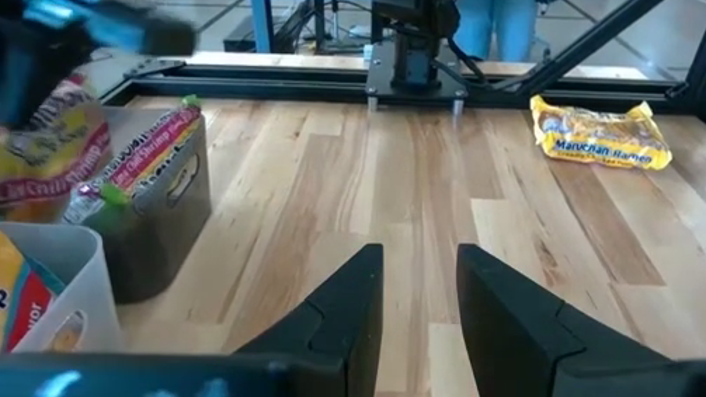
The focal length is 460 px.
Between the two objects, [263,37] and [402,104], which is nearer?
[402,104]

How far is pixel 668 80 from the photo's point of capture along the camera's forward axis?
0.571 meters

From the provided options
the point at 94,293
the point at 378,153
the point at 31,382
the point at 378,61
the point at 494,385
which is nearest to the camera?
the point at 31,382

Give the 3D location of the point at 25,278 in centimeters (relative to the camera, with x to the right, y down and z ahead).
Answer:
(-16.0, 3.9, 23.4)

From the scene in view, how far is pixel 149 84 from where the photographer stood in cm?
60.5

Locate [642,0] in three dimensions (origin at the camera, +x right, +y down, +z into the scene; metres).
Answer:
(0.325, -0.222, 0.479)

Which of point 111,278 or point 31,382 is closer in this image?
point 31,382

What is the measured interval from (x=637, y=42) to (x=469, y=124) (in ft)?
11.416

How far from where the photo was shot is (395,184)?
0.434 m

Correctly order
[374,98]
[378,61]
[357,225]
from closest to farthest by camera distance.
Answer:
[357,225]
[374,98]
[378,61]

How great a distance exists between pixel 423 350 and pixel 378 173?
0.207m

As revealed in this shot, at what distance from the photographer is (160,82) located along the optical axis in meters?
0.606

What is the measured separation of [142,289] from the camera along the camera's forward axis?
1.019 ft

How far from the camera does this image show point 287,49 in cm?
187.1

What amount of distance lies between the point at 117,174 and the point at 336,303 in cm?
25.9

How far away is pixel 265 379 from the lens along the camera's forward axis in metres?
0.035

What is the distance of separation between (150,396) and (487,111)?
0.576m

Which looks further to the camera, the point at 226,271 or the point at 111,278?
the point at 226,271

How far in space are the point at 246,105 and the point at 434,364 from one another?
1.394 ft

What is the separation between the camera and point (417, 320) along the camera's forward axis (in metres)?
0.299

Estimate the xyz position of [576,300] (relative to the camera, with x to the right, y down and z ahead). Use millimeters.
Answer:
(156, 72, 308)

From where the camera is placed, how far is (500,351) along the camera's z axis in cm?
7.7

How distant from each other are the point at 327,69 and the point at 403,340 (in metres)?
0.455
